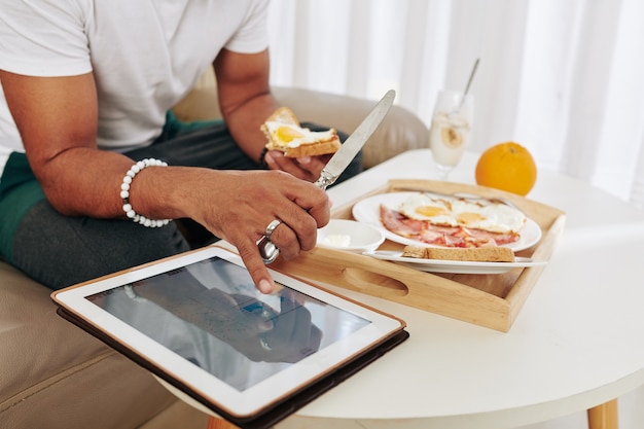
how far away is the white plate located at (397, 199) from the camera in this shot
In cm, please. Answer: 132.5 cm
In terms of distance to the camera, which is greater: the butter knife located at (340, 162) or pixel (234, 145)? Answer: pixel (234, 145)
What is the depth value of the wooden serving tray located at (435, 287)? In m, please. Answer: 1.030 m
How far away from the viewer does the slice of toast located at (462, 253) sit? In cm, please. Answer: 106.0 cm
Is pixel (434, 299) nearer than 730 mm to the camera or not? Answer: no
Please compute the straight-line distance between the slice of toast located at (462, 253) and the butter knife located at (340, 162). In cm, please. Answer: 18.3 cm
